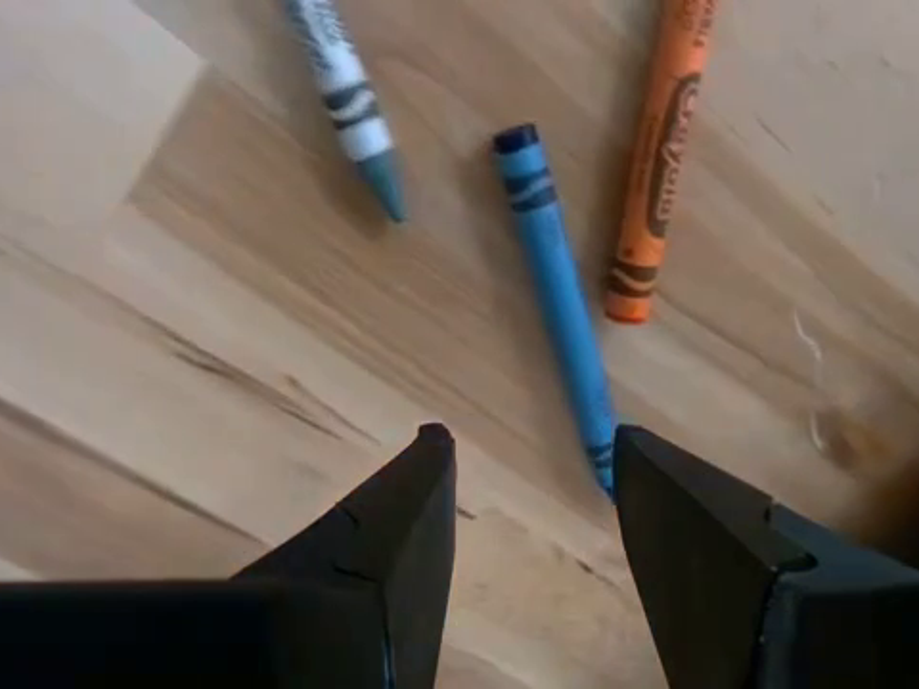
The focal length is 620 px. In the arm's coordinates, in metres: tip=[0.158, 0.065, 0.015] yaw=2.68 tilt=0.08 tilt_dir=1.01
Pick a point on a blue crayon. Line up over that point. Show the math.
Blue crayon: at (554, 297)
Going straight down, the gripper lands at: (535, 372)
Error right in the picture: about 0.003 m
Error up in the picture: about 0.019 m
Picture right, in the arm's axes = (cos(yaw), sin(yaw)) = (cos(2.68), sin(2.68)) = (-0.895, 0.445)
Picture up, in the arm's axes = (-sin(yaw), cos(yaw)) = (-0.445, -0.895)
Move = error right * picture right + error up * picture up = 0.003 * (-0.895, 0.445) + 0.019 * (-0.445, -0.895) = (-0.011, -0.016) m
New position = tip + move = (0.158, 0.065) + (-0.011, -0.016) = (0.147, 0.049) m
Distance to move = sqrt((-0.011)^2 + (-0.016)^2) = 0.019 m
Lined up to begin with (within 0.02 m)? 0.019 < 0.02, so yes
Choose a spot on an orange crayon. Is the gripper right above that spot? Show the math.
Orange crayon: at (661, 163)
Going straight down, the gripper lands at: (535, 372)
Error right in the picture: about 0.020 m
Error up in the picture: about 0.045 m
Picture right, in the arm's axes = (cos(yaw), sin(yaw)) = (cos(2.68), sin(2.68)) = (-0.895, 0.445)
Picture up, in the arm's axes = (-sin(yaw), cos(yaw)) = (-0.445, -0.895)
Move = error right * picture right + error up * picture up = 0.020 * (-0.895, 0.445) + 0.045 * (-0.445, -0.895) = (-0.038, -0.031) m
New position = tip + move = (0.158, 0.065) + (-0.038, -0.031) = (0.120, 0.034) m
Distance to move = sqrt((-0.038)^2 + (-0.031)^2) = 0.049 m
Lined up (within 0.02 m)? 0.049 >= 0.02, so no
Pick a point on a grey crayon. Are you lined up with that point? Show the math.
Grey crayon: at (345, 94)
Going straight down, the gripper lands at: (535, 372)
Error right in the picture: about -0.035 m
Error up in the picture: about 0.056 m
Picture right, in the arm's axes = (cos(yaw), sin(yaw)) = (cos(2.68), sin(2.68)) = (-0.895, 0.445)
Picture up, in the arm's axes = (-sin(yaw), cos(yaw)) = (-0.445, -0.895)
Move = error right * picture right + error up * picture up = -0.035 * (-0.895, 0.445) + 0.056 * (-0.445, -0.895) = (0.006, -0.066) m
New position = tip + move = (0.158, 0.065) + (0.006, -0.066) = (0.164, -0.001) m
Distance to move = sqrt(0.006^2 + (-0.066)^2) = 0.066 m
Lined up (within 0.02 m)? 0.066 >= 0.02, so no
